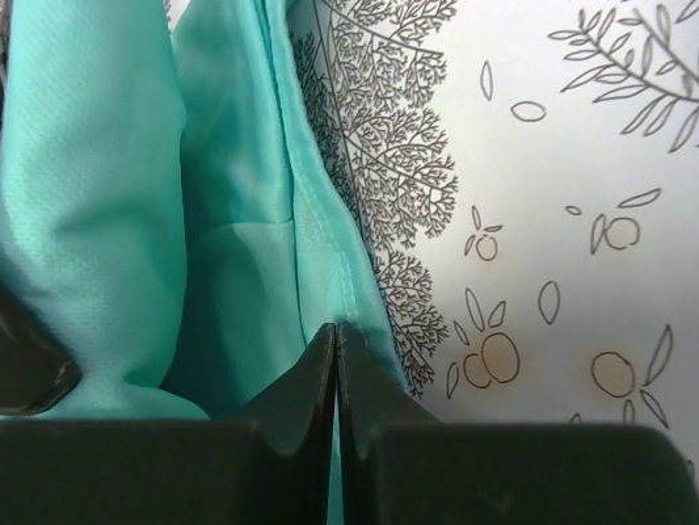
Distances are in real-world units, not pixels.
A straight line from the spot at (563, 232) to the spot at (337, 259) would be 6.2 cm long.
How much farther the spot at (251, 269) is than the spot at (432, 330) from the camera: 3.6 cm.
From the viewpoint of this photo, the spot at (340, 1) is 14.0 cm away.
